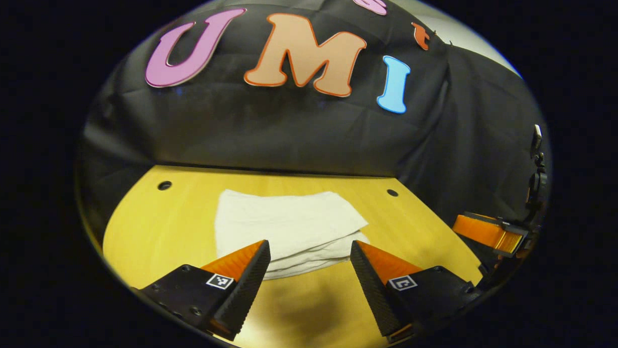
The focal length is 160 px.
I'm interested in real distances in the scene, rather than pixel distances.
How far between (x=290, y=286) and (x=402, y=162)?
652 millimetres

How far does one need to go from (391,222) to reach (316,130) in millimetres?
383

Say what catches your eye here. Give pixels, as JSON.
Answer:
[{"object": "yellow wooden table", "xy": [157, 232]}]

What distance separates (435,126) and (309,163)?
56.7 cm

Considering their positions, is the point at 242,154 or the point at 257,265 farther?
the point at 242,154

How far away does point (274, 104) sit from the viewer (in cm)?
38.5

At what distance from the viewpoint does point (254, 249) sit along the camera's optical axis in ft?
0.390

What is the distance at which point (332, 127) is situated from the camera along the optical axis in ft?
1.535

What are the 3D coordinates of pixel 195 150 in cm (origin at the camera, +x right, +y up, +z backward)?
(-35.9, 8.3, -41.2)

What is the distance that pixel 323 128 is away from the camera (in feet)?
1.528

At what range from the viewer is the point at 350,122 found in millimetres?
458

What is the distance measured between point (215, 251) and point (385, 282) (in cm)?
30.7

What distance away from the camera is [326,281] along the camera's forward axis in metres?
0.228

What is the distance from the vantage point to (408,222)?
0.408 m

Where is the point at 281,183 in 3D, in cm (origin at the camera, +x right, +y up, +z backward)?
(-8.7, -3.5, -51.1)

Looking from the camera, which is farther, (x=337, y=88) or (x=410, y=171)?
(x=410, y=171)

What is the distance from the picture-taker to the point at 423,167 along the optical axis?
1.930ft

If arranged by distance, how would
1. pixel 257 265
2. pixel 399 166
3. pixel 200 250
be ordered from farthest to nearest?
pixel 399 166
pixel 200 250
pixel 257 265
